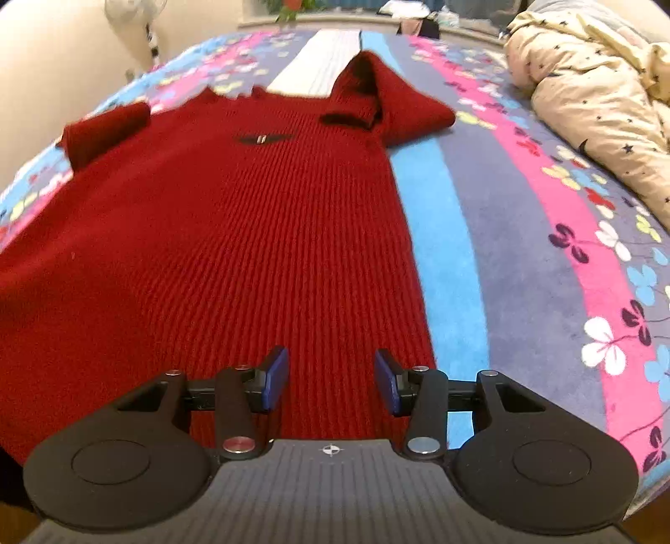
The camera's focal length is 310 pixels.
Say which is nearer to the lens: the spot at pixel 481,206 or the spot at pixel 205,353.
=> The spot at pixel 205,353.
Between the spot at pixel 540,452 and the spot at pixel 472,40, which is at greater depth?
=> The spot at pixel 472,40.
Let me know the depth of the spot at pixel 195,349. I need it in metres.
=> Approx. 0.185 m.
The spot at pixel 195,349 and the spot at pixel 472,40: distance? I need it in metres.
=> Approx. 2.255 m.
